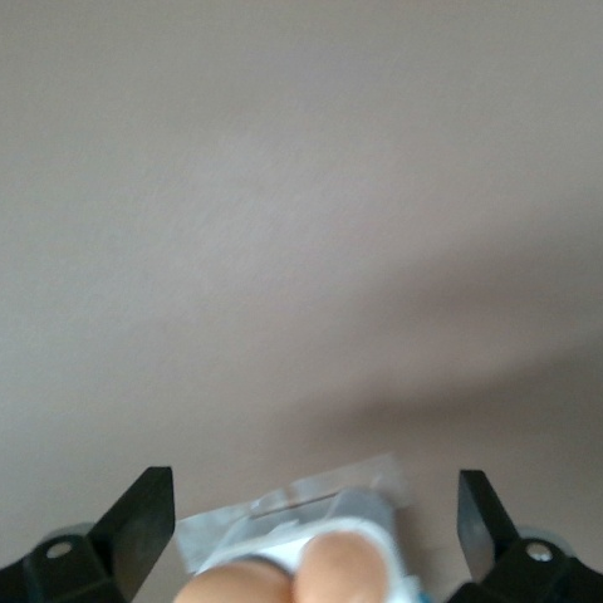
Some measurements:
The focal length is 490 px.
jaw alignment to the orange-brown egg at (342, 570) = Right: 0.3 inches, down: 2.5 inches.
forward gap from fingertips along the approach axis to the orange-brown egg at (342, 570) = 1.6 inches.
